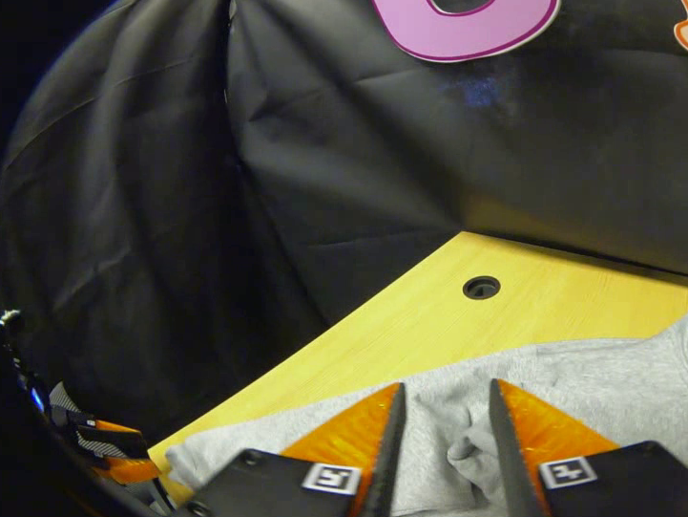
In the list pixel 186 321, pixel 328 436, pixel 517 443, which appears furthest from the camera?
pixel 186 321

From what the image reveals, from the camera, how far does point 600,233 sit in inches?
11.53

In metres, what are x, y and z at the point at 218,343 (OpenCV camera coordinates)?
(-0.350, 0.244, 0.746)

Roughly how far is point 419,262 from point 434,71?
0.367 metres

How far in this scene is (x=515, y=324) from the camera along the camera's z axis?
1.029 feet

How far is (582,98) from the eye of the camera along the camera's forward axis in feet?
0.670

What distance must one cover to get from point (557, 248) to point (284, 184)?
546 mm

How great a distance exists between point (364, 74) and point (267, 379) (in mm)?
503

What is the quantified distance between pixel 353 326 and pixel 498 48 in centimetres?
44.2

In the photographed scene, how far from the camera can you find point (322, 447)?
8.5 centimetres

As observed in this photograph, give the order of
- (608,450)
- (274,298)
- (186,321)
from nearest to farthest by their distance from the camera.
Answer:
(608,450), (186,321), (274,298)

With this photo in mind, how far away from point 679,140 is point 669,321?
0.815 feet

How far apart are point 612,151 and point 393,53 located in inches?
12.29

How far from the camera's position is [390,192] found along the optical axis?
0.492 m

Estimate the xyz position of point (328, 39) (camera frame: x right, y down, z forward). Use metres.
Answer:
(-0.064, -0.385, 0.374)

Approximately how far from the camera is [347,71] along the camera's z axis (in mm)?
390

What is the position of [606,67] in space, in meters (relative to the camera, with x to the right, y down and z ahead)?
(0.232, -0.225, 0.160)

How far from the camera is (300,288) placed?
0.822 m

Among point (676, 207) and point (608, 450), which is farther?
point (676, 207)

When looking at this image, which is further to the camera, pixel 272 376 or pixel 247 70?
pixel 247 70

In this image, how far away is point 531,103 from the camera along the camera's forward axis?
10.08 inches

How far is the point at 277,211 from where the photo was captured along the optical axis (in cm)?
69.3

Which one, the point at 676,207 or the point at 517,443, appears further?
the point at 676,207
